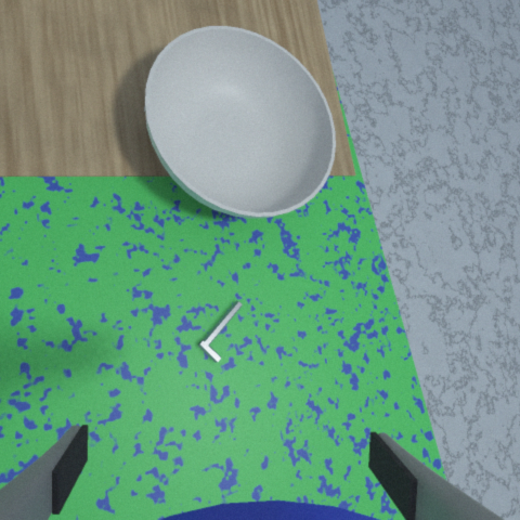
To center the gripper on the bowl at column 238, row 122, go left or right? Right, judging by the image.
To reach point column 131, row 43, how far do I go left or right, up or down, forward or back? 2.9 inches to the left, 9.6 inches up and 9.2 inches forward to reach point column 131, row 43.
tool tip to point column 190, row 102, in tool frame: Go 0.9 inches to the left, 7.5 inches up and 9.0 inches forward.
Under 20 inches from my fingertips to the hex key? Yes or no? Yes
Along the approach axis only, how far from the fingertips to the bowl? The bowl is 9.6 inches ahead.
